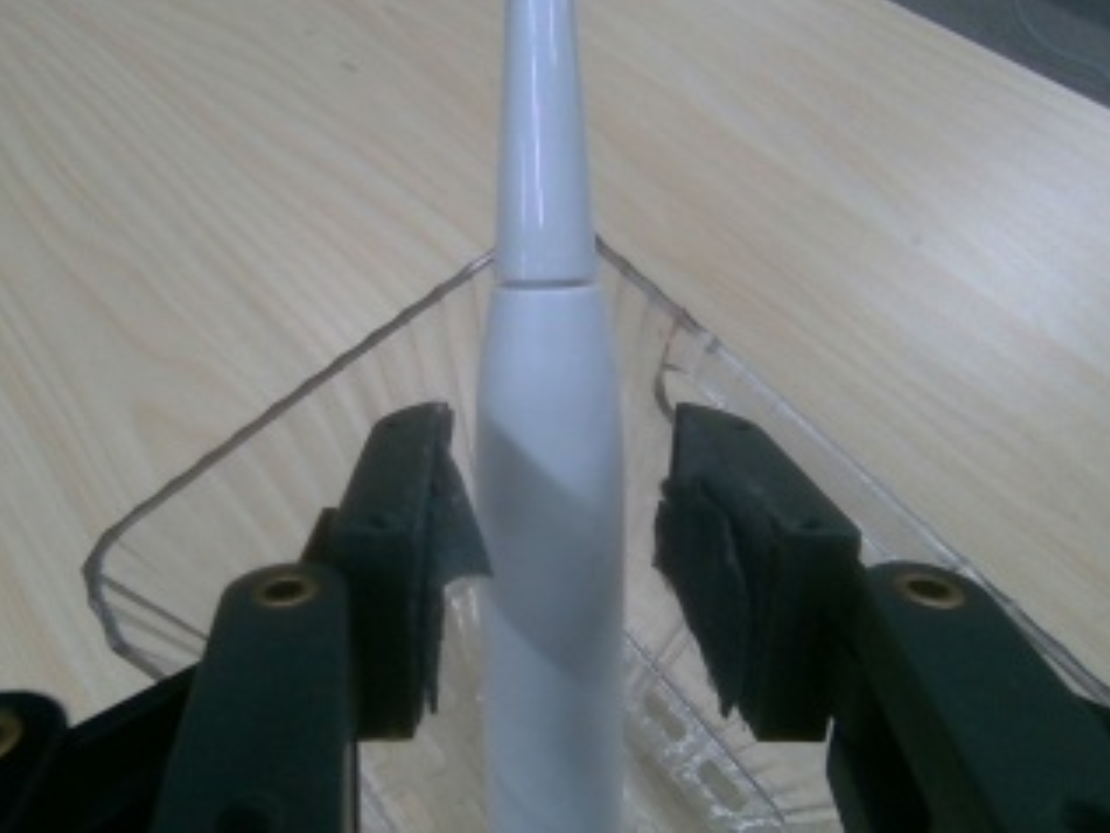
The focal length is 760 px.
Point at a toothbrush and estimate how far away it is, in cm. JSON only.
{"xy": [547, 435], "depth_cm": 8.8}
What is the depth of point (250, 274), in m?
0.271
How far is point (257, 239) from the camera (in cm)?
27.9
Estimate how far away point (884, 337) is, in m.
0.247
